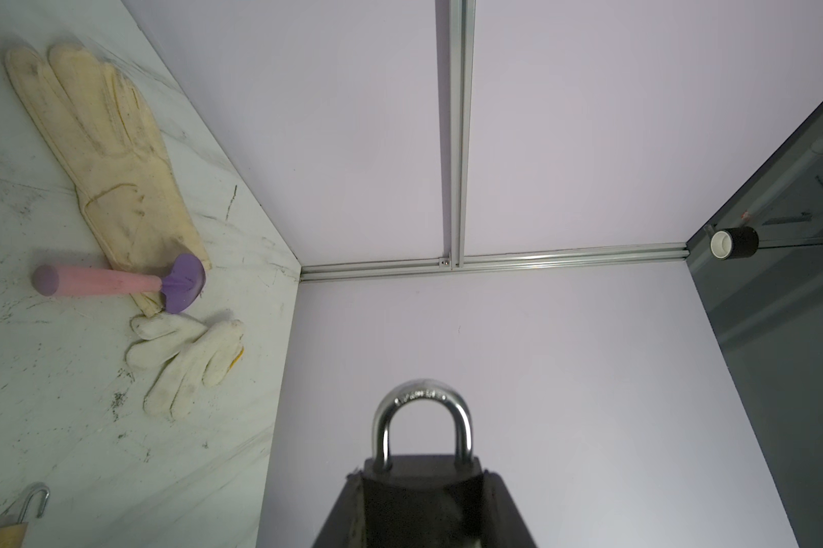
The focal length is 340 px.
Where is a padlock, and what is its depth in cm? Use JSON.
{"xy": [422, 491], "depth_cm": 8.8}
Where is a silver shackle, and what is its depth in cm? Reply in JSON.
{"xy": [419, 389], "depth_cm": 9.5}
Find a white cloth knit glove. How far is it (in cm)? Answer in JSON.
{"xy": [205, 349], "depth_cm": 47.1}
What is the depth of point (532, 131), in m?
0.55
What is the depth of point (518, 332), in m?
0.80
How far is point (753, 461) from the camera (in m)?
0.66
